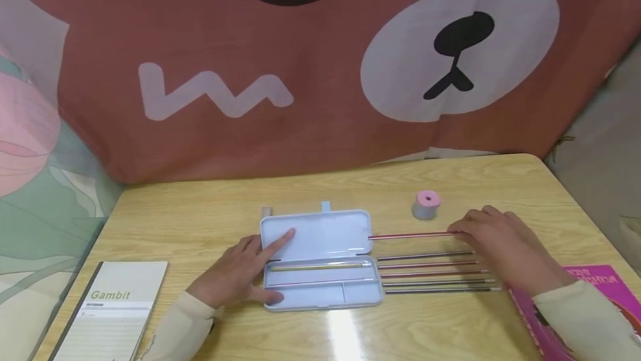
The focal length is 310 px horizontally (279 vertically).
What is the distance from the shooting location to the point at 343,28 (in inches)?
18.36

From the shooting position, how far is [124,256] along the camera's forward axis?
604 mm

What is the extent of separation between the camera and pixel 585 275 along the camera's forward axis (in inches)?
21.56

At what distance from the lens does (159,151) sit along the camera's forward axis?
64.8cm

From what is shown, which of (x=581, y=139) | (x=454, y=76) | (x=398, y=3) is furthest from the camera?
(x=581, y=139)

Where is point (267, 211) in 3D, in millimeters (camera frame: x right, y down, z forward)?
(-114, 73, 660)

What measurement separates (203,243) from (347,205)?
1.030 feet

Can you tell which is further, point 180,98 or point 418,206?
point 418,206

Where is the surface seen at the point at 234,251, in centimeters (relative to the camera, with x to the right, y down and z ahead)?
(-15.7, 14.2, 55.2)

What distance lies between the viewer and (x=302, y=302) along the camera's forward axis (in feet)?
1.738

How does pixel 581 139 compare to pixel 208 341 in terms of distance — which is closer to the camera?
pixel 208 341

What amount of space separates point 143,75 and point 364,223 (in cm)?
49.6

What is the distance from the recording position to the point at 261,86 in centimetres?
53.7

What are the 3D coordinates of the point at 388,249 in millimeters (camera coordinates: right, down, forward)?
(127, 143, 606)

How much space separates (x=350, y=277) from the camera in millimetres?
559

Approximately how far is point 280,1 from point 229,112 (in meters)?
0.243

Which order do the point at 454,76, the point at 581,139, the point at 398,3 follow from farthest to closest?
the point at 581,139
the point at 454,76
the point at 398,3

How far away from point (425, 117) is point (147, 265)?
0.641 meters

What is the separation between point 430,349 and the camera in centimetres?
49.4

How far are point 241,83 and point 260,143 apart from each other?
0.525 ft

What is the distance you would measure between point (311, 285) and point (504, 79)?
54.5 cm

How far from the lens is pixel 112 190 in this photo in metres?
0.691
